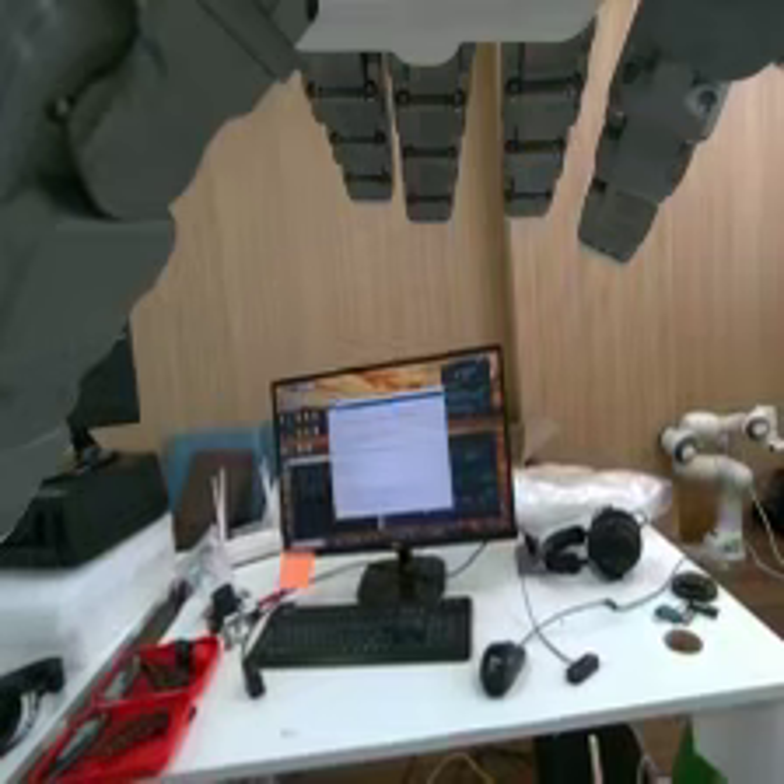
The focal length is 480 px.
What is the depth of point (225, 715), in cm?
82.1
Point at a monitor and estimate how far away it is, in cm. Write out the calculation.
Location: (400, 460)
Edge pixels: (281, 478), (508, 459)
Span in pixels = √((508 − 281)² + (478 − 459)²) = 228 px
Real span ≈ 51.7 cm
Depth = focal length × real span / span in pixels = 480 × 51.7 / 228 = 108.8 cm
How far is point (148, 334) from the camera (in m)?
2.69
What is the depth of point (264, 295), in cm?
266.7
